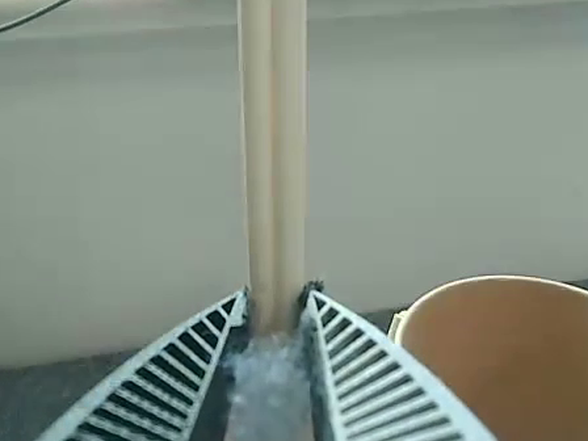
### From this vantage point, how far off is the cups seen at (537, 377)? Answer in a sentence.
From where the picture was taken, the cups seen at (537, 377) is about 21.3 cm away.

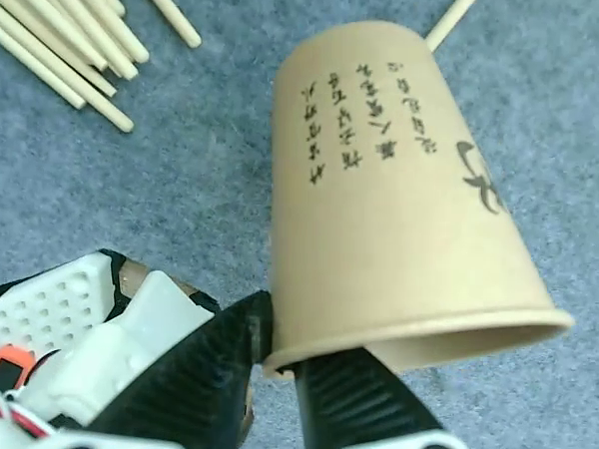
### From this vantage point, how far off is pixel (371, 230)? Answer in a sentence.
From where the picture was taken, pixel (371, 230) is about 9.7 cm away.

